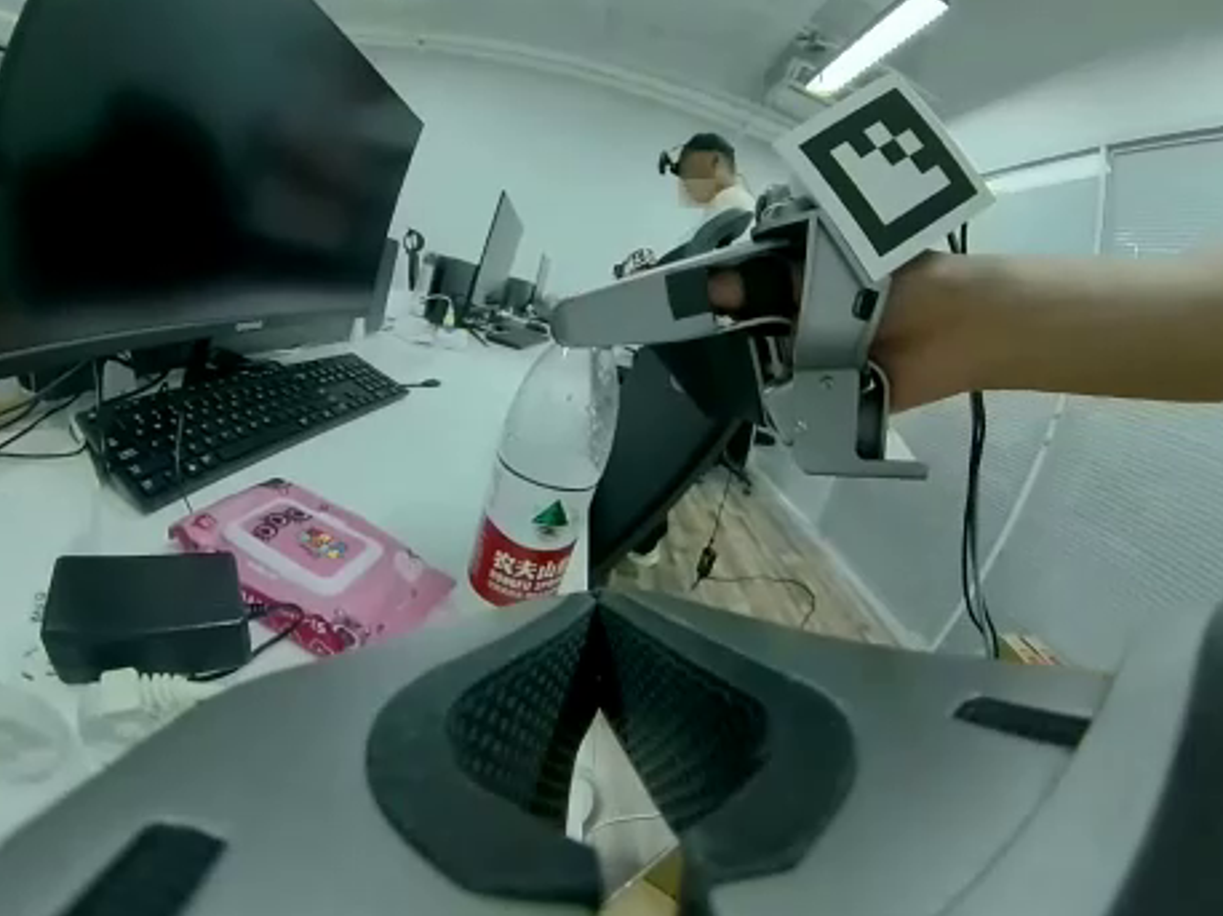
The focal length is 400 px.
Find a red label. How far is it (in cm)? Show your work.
Location: (511, 572)
Endpoints: (473, 556), (560, 581)
Apparent span = √((560 − 473)² + (581 − 556)²) = 91 px
Physical span ≈ 5.6 cm
Depth = focal length × physical span ÷ apparent span = 400 × 5.6 ÷ 91 = 24.6 cm
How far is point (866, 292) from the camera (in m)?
0.129
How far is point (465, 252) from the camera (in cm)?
314.7
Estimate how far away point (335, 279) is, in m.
0.538
